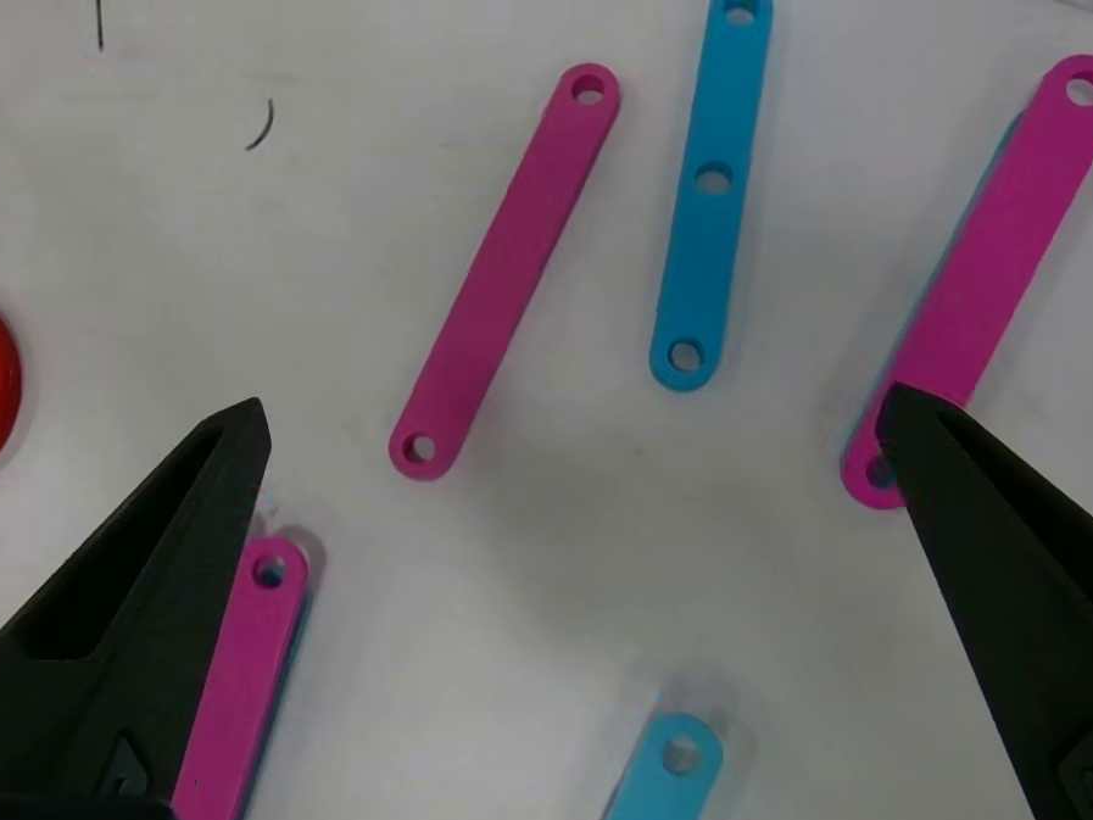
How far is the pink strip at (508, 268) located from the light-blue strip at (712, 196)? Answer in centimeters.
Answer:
about 5.9 centimeters
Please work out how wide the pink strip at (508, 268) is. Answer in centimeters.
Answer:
about 2.0 centimeters
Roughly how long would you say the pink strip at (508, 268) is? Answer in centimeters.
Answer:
about 12.8 centimeters
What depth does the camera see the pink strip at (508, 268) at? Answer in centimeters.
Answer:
about 22.0 centimeters
